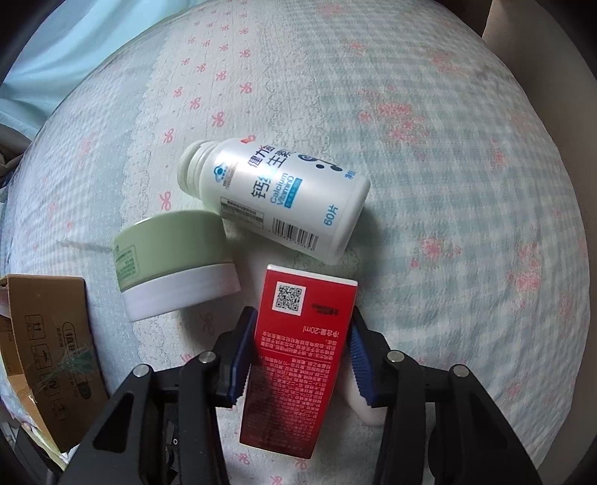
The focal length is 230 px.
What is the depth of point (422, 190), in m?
0.13
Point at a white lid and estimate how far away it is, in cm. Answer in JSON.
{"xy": [185, 288], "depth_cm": 8.6}
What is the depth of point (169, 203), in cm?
14.6
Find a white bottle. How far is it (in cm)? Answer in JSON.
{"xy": [295, 199], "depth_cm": 9.3}
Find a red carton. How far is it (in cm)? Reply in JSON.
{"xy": [305, 310], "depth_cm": 9.4}
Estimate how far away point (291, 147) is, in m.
0.14
